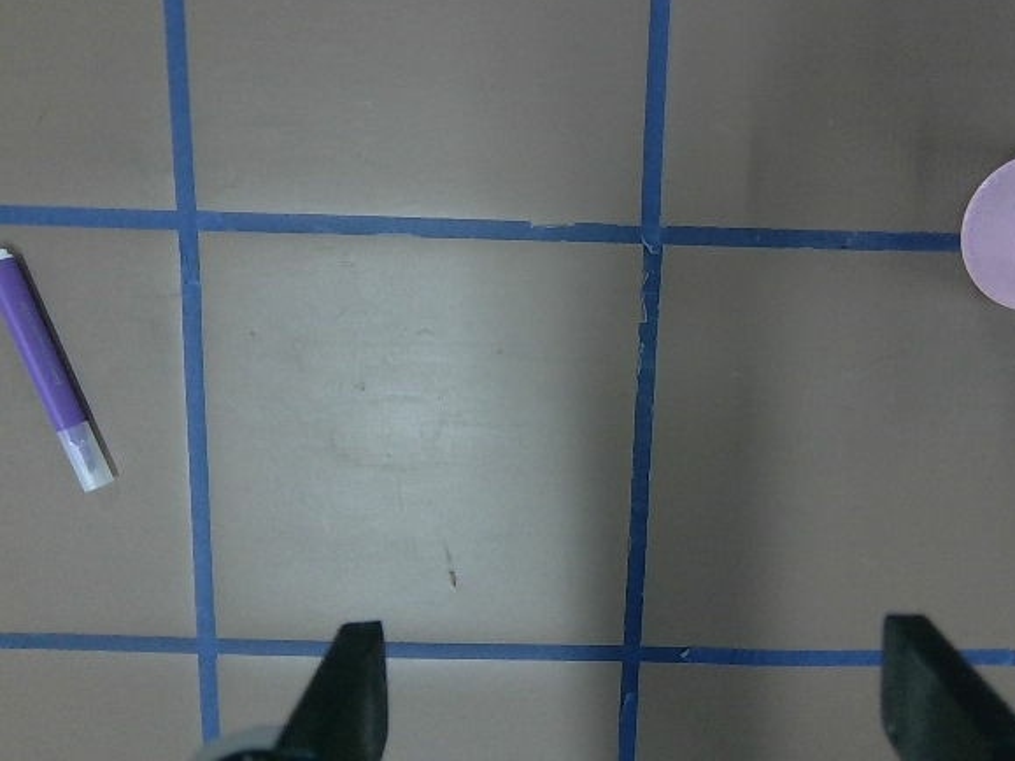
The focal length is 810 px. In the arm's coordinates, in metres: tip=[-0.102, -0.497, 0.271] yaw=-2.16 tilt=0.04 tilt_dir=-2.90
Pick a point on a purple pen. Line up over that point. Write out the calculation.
Purple pen: pixel (18, 304)
Spot straight below the gripper: (578, 378)
Gap right in the image ≈ -0.287 m
Gap up in the image ≈ 0.048 m
Image right, in the arm's axes = (cos(yaw), sin(yaw)) = (cos(-2.16), sin(-2.16)) = (-0.556, -0.831)
Image up, in the arm's axes = (-sin(yaw), cos(yaw)) = (0.831, -0.556)
Move = gap right · image right + gap up · image up = -0.287 · (-0.556, -0.831) + 0.048 · (0.831, -0.556) = (0.199, 0.212) m
New position = tip + move = (-0.102, -0.497) + (0.199, 0.212) = (0.097, -0.285) m
Length of the move = √(0.199² + 0.212²) = 0.291 m
Lined up already (within 0.02 m)? 0.291 ≥ 0.02, so no
